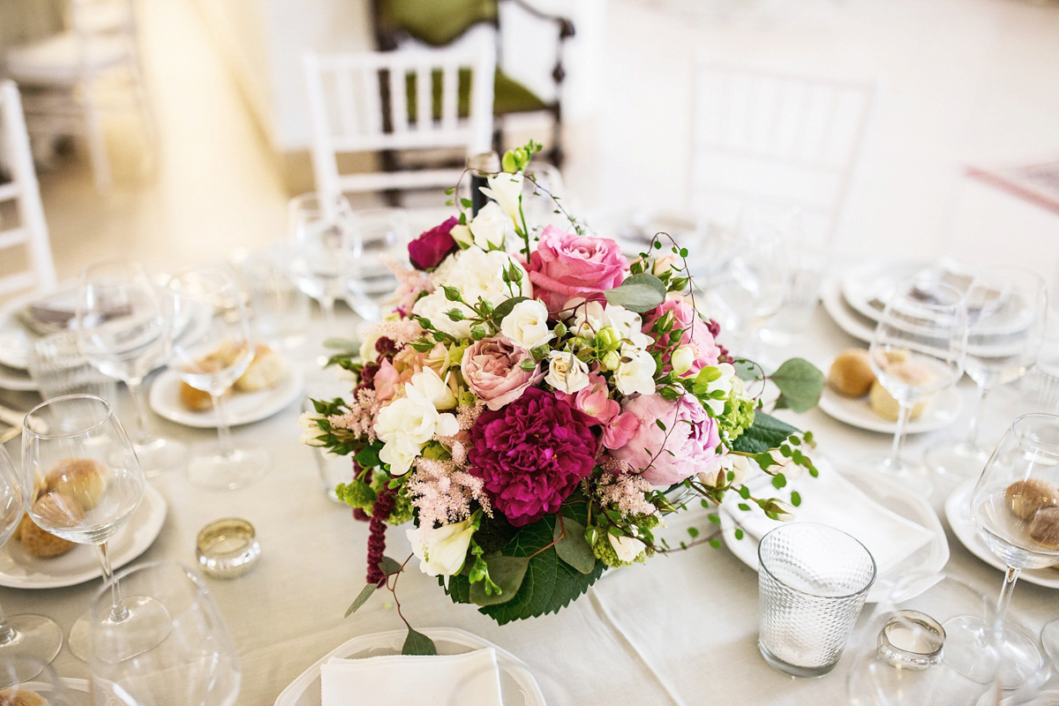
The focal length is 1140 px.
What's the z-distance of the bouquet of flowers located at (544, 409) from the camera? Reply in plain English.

Roughly 79.0 centimeters from the viewpoint.

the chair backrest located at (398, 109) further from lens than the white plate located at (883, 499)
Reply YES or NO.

YES.

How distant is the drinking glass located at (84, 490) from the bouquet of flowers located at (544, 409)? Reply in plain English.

roughly 35.6 centimeters

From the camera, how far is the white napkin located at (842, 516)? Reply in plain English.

Maybe 100.0 centimeters.

